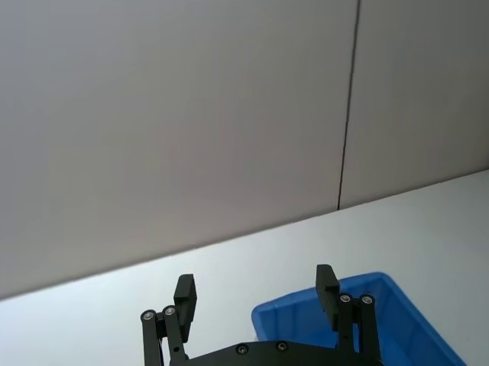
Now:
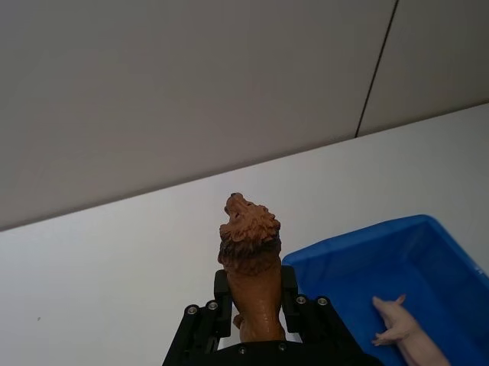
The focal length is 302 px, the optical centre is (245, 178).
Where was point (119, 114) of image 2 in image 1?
[134, 195]
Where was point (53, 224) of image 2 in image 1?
[74, 285]
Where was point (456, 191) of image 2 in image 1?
[426, 256]
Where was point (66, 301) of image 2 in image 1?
[76, 350]
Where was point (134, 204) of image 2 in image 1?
[142, 269]
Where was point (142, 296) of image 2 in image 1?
[139, 347]
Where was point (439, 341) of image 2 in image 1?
out of view
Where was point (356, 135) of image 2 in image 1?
[338, 208]
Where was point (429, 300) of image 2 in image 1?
[394, 353]
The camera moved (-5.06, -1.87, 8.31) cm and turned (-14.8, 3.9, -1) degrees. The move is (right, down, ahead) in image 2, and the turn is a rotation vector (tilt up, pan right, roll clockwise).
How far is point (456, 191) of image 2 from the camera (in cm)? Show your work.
In image 1: (426, 256)
Lens distortion: small
Without the rotation = (426, 256) rotated by (14.8, -3.9, 1) degrees = (393, 178)
Shift in x = 393 - 456 = -63 px
Pixels from centre = 393 - 245 = 148 px
Depth = (focal length * move right - pixels from centre * move ahead) / shift = (302 * (-5.06) - 148 * 8.31) / (-63) = (-1528.12 - 1229.88) / (-63) = -2758 / (-63) = 43.8 cm
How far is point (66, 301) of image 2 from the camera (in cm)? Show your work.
In image 1: (76, 350)
Lens distortion: small
Without the rotation = (76, 350) rotated by (14.8, -3.9, 1) degrees = (65, 260)
Shift in y = 260 - 301 = -41 px
Pixels from centre = 260 - 178 = 82 px
Depth = (focal length * move down - pixels from centre * move ahead) / shift = (302 * (-1.87) - 82 * 8.31) / (-41) = (-564.74 - 681.42) / (-41) = -1246.16 / (-41) = 30.4 cm
